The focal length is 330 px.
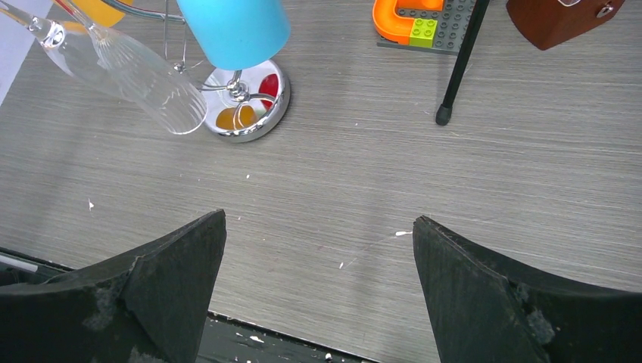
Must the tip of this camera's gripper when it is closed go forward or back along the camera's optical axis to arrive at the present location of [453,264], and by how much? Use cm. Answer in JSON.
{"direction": "back", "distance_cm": 4.7}

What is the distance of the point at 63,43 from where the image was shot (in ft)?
0.991

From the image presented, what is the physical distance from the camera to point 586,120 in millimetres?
396

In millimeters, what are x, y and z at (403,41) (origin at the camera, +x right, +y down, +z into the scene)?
(116, -202, 467)

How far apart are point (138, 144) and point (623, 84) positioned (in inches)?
27.42

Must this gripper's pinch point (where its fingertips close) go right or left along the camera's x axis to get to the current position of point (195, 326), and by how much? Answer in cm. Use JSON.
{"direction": "left", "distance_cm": 4.2}

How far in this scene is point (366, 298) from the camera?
15.59 inches

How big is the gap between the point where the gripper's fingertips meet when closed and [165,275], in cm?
7.1

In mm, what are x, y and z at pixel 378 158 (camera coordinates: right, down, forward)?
(75, -33, 443)

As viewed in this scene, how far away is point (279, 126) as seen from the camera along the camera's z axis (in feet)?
1.618

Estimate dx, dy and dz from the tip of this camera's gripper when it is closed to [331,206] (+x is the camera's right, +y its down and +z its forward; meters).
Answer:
(0.014, 0.016, 0.289)

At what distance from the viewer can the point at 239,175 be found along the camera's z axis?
1.589ft

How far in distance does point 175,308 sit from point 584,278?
41.9 cm

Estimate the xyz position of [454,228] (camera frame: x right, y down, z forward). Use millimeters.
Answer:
(160, 56, 396)

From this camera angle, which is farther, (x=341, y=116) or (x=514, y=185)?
(x=341, y=116)

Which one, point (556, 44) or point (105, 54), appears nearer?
point (105, 54)

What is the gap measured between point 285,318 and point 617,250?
384 mm

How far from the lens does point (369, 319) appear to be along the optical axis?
1.275 ft

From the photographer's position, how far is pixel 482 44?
45.5 cm

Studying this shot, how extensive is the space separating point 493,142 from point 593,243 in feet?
0.508

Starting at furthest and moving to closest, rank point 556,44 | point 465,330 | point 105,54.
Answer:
point 556,44, point 105,54, point 465,330

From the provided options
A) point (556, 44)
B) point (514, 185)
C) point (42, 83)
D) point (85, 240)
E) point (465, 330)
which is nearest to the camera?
point (465, 330)

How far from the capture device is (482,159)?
1.348 feet

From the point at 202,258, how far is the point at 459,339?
0.092 meters

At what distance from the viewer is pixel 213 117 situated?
1.609 feet

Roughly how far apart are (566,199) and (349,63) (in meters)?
0.338

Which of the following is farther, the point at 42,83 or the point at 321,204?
the point at 42,83
